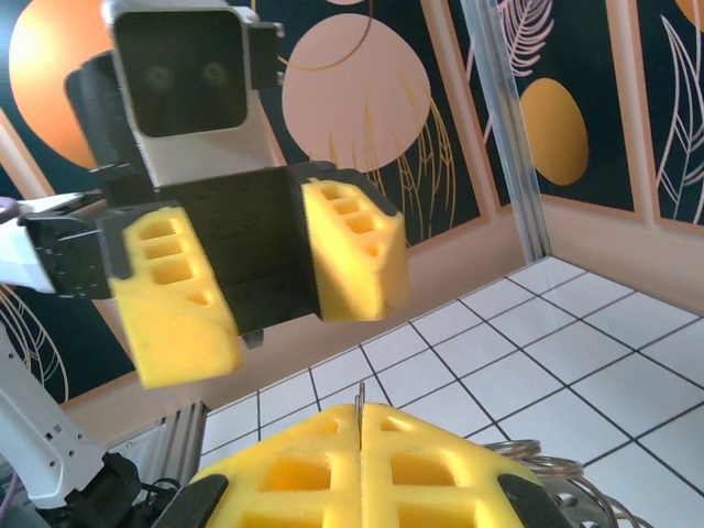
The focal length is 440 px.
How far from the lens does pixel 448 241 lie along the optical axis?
0.839 metres

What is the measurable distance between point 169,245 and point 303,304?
7.7 centimetres

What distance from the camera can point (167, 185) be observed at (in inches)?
6.61

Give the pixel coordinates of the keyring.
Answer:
(534, 460)

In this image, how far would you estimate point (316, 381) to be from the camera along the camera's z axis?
74.0 cm

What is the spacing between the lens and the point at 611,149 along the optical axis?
0.607 metres

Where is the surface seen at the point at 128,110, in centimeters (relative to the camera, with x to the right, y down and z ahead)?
(-7.9, -5.6, 15.2)

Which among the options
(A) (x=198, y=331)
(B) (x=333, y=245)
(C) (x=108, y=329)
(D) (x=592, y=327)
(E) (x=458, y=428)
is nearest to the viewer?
(A) (x=198, y=331)

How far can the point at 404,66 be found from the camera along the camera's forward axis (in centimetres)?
73.4

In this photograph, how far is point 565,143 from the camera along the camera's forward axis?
0.691 meters

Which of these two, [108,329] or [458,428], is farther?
[108,329]

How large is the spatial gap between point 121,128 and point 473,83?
2.256 ft

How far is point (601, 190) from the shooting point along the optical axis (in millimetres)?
659

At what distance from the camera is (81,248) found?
0.823 feet

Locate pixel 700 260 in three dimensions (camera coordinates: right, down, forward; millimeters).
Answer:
(441, -11, 544)

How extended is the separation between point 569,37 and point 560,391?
1.554ft

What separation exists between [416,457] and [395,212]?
9.5cm

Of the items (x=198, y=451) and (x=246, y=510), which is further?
(x=198, y=451)
